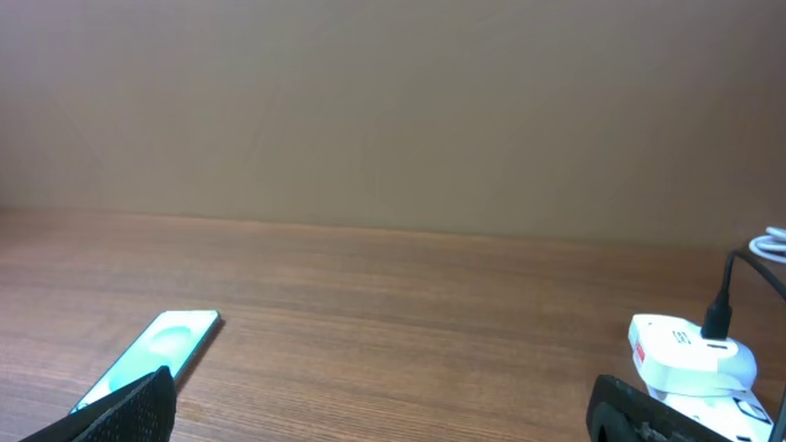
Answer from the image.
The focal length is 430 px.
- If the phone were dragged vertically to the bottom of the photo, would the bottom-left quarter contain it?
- yes
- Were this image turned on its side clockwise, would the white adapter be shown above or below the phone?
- below
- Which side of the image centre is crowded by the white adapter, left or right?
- right
